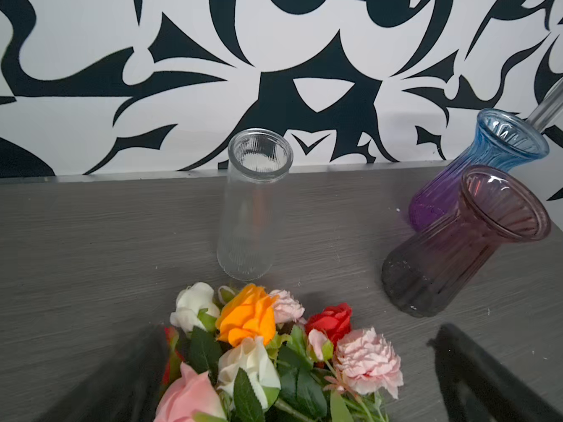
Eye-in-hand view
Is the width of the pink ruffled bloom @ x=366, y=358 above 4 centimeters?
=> Yes
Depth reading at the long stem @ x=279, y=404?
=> I'd say 27.7 centimeters.
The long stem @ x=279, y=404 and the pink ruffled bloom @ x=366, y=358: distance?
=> approx 9.8 centimeters
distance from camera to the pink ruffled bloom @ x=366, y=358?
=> It's 29.7 centimeters away.
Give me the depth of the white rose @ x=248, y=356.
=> I'd estimate 26.5 centimeters.
